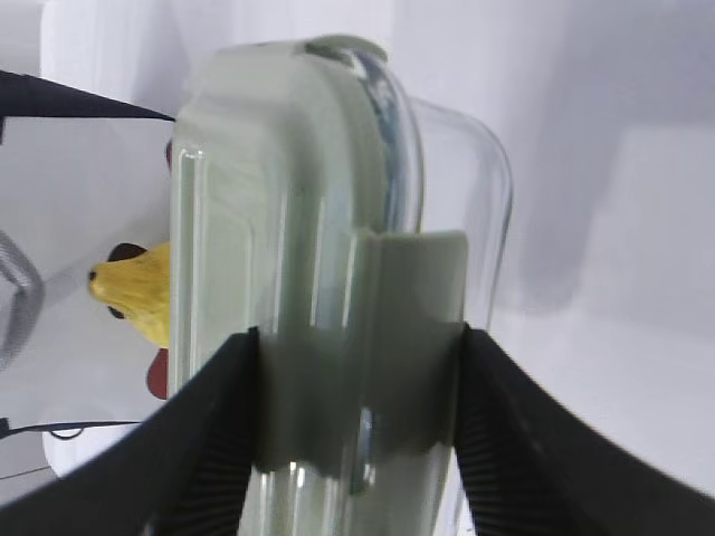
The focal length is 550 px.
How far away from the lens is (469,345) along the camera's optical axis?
10.6 cm

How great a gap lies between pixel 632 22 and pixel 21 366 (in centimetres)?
37.1

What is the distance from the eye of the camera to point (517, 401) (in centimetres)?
8.6

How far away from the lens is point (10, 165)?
0.336 metres

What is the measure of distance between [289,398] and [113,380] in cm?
34.5

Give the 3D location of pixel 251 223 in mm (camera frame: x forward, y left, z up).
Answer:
(123, 24, 5)

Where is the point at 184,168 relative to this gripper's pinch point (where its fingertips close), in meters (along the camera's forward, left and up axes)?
(0.029, 0.047, 0.047)

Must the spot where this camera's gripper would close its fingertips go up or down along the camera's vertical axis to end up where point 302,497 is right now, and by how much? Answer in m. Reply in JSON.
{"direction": "down", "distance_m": 0.025}

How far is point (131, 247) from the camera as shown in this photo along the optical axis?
0.388m

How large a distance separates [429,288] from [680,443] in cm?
12.6

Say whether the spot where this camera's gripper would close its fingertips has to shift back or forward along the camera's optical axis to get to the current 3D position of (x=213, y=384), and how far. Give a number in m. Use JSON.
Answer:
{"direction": "back", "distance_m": 0.030}

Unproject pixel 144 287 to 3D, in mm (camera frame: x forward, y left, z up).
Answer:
(331, 129, -24)

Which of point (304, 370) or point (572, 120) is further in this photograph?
point (572, 120)

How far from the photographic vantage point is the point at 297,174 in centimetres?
10.2

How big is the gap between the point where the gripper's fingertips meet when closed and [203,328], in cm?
5.2

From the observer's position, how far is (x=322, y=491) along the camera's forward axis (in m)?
0.108

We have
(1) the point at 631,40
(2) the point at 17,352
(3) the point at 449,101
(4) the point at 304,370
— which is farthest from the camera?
(2) the point at 17,352

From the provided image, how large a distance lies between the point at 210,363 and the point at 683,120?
156 millimetres

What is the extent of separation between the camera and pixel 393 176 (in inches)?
3.84

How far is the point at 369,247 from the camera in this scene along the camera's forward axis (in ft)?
0.311

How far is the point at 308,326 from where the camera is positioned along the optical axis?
0.104 metres

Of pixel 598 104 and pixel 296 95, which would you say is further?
pixel 598 104

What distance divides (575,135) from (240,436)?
15.6 cm

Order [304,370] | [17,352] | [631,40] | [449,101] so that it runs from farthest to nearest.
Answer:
1. [17,352]
2. [449,101]
3. [631,40]
4. [304,370]

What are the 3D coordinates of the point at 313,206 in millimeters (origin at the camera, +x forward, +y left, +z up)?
(102, 9, 8)

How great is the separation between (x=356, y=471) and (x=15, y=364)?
1.041ft

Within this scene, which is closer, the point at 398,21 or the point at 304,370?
the point at 304,370
